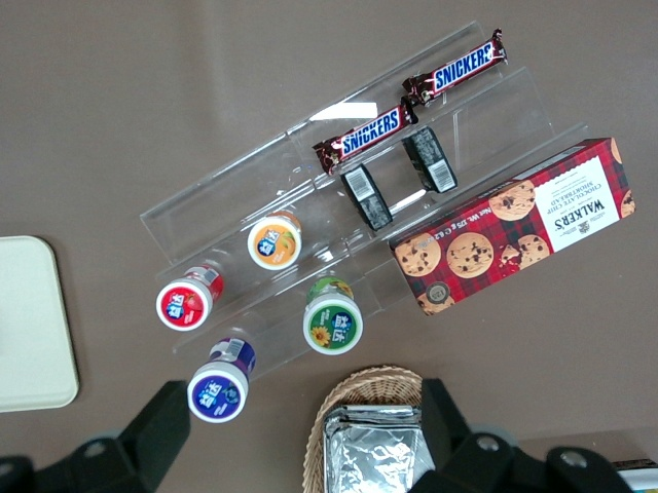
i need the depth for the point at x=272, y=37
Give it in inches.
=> Measured from the camera, the point at x=272, y=37 is 21.3 inches away.
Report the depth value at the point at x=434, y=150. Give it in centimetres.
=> The point at x=434, y=150 is at a depth of 42.8 centimetres.
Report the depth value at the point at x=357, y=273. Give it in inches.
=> The camera sees the point at x=357, y=273 at a depth of 21.3 inches.
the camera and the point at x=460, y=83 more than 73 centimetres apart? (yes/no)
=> No.
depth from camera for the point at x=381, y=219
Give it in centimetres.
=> Measured from the camera, the point at x=381, y=219 is 43.2 centimetres away.
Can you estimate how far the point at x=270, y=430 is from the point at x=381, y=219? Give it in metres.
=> The estimated distance from the point at x=270, y=430 to the point at x=381, y=219 is 0.399 metres.
